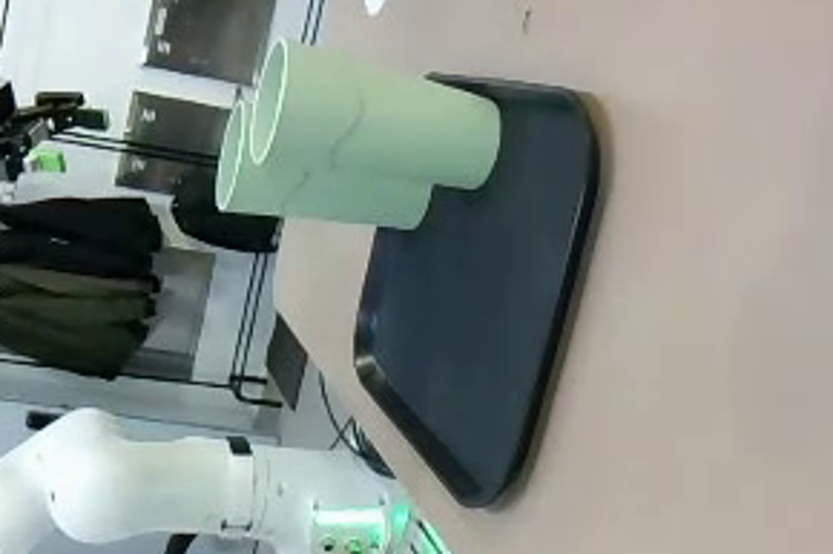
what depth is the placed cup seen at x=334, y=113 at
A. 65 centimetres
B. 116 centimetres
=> A
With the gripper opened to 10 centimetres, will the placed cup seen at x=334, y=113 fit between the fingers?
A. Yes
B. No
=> A
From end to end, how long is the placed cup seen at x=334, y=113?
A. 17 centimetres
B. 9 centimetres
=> A
